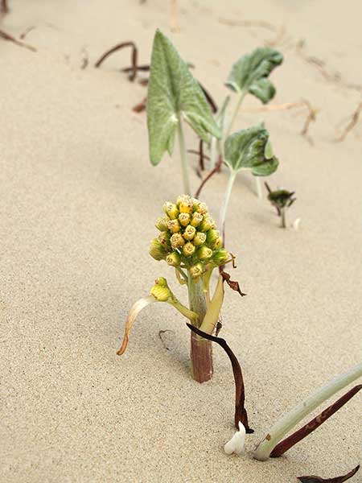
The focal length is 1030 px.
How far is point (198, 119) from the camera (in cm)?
74.5
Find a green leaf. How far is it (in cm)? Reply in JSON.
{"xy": [173, 101], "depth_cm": 73.5}
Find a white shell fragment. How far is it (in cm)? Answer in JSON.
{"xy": [236, 442], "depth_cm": 52.0}
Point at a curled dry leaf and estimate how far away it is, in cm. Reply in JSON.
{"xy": [236, 378], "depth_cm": 52.8}
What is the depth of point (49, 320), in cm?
58.8
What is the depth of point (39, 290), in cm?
61.2
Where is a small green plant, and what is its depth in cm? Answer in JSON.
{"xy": [191, 272], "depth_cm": 54.2}
